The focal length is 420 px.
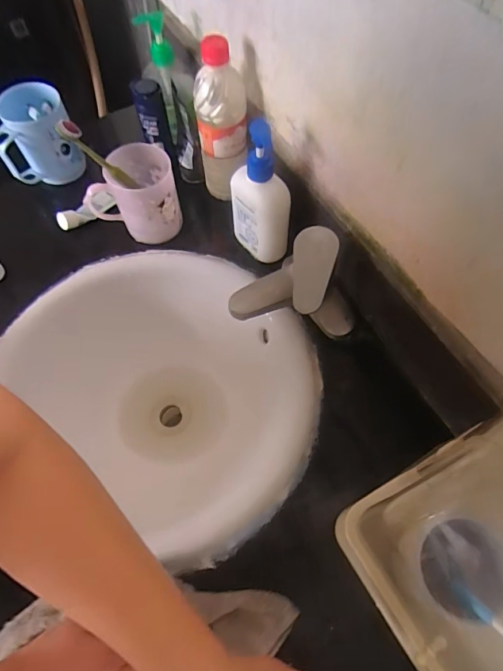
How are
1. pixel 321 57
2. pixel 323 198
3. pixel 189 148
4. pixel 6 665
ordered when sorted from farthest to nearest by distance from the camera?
pixel 189 148
pixel 323 198
pixel 321 57
pixel 6 665

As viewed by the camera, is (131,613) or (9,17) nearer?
(131,613)

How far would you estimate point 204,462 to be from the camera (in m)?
0.591

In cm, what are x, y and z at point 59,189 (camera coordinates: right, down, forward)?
(-30.0, -22.5, 69.3)

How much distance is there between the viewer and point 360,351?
53.4 centimetres

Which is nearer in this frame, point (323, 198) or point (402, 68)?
point (402, 68)

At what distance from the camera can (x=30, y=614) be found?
400 mm

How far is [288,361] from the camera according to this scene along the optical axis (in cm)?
55.9

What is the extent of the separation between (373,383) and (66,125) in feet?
1.554

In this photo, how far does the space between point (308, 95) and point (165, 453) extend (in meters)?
0.498

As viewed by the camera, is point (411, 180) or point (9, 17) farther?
point (9, 17)

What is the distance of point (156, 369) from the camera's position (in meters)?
0.626

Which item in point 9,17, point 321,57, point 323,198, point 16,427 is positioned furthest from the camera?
point 9,17

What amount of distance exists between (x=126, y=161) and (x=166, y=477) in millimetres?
440

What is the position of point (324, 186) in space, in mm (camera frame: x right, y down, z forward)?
(88, -174, 505)

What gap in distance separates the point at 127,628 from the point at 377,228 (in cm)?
42.7

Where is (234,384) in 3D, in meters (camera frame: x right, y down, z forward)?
(-0.023, 0.074, 0.606)

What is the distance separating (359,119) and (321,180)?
9.0 cm

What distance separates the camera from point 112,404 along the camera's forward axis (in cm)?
63.1

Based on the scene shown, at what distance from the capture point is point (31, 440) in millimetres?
292

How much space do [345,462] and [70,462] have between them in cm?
31.4

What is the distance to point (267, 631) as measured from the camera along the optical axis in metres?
0.385

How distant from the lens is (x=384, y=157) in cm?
41.7
